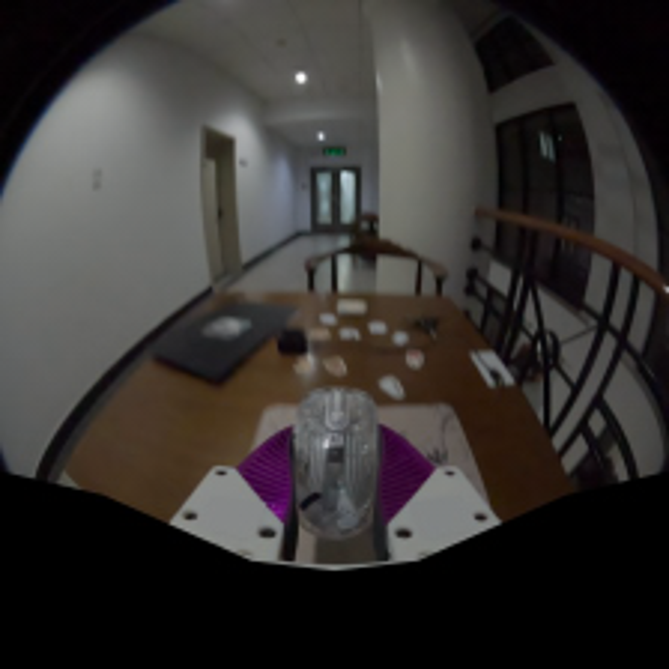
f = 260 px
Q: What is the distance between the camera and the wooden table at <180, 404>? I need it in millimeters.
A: Roughly 342 millimeters.
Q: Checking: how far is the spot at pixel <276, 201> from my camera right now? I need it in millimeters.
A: Approximately 4901 millimeters.
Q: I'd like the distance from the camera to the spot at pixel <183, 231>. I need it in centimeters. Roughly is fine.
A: About 223 centimeters.
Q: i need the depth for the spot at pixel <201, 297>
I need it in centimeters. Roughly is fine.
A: Estimated at 280 centimeters.
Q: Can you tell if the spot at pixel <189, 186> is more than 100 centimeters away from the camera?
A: Yep
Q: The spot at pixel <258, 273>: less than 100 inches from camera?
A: Nope
